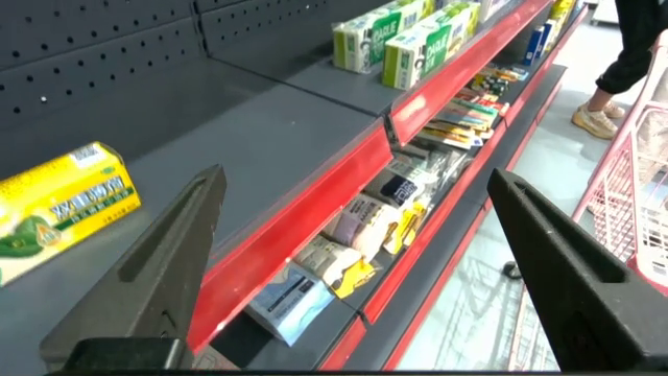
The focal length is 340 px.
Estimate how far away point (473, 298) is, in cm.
123.2
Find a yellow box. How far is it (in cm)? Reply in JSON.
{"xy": [68, 204], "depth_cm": 23.4}
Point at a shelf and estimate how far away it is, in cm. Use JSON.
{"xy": [283, 136], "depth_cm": 33.6}
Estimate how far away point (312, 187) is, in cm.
28.9
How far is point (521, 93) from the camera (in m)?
1.247
